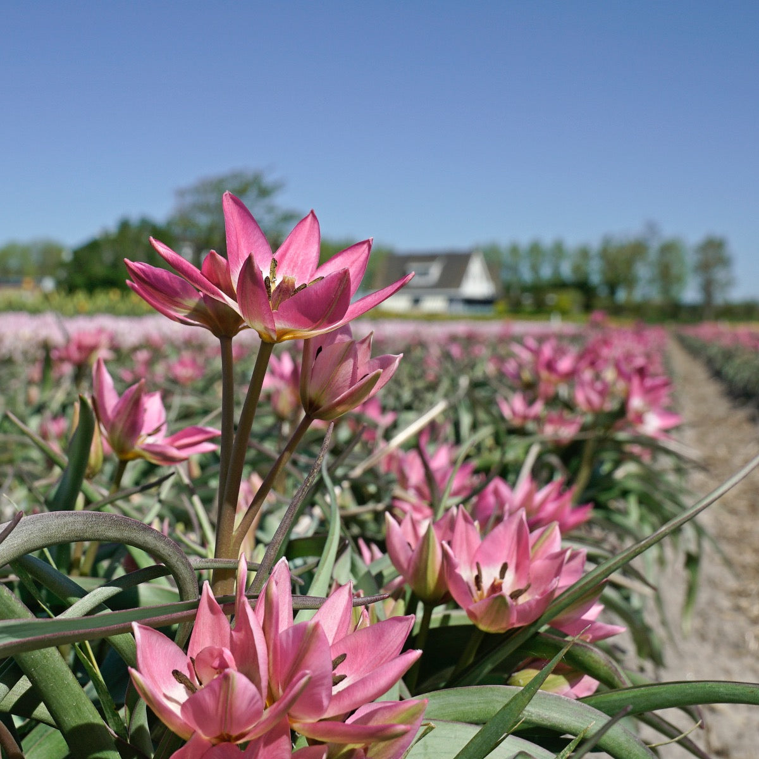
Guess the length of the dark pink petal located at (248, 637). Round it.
I'd put the dark pink petal located at (248, 637) at 0.04 metres.

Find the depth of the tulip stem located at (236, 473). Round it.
Approximately 0.35 metres.

